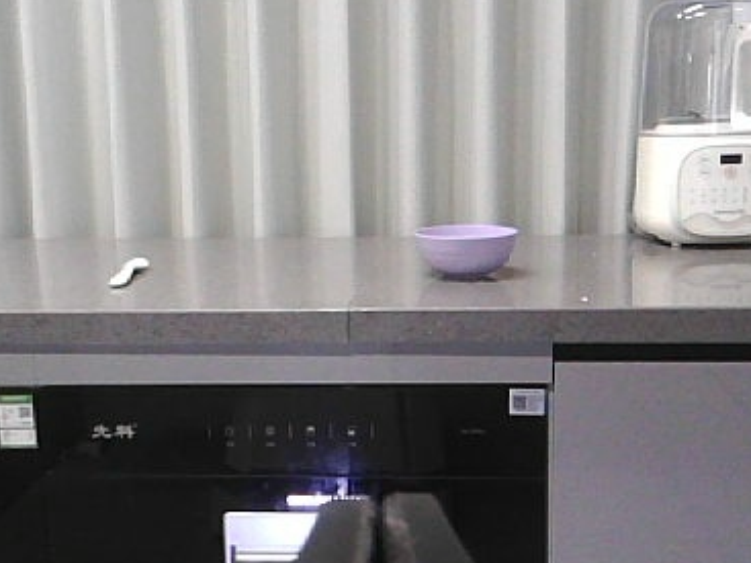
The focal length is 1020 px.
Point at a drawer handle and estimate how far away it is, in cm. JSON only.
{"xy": [267, 539], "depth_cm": 119.1}
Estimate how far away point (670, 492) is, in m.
1.140
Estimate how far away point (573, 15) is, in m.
1.652
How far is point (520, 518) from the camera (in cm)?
116.6
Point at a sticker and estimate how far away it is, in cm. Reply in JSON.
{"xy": [17, 418], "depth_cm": 117.9}
